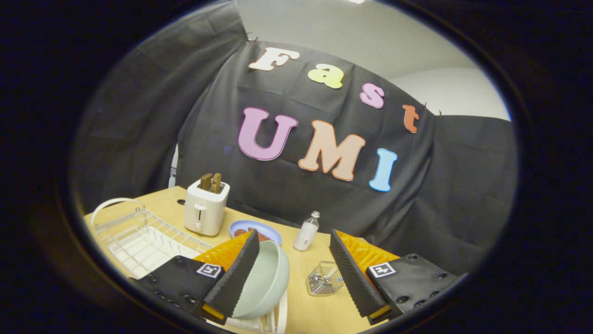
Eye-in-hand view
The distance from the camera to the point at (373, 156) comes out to 89.7 cm.
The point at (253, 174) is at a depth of 81.2 cm.
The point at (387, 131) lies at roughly 91.4 cm from the camera.
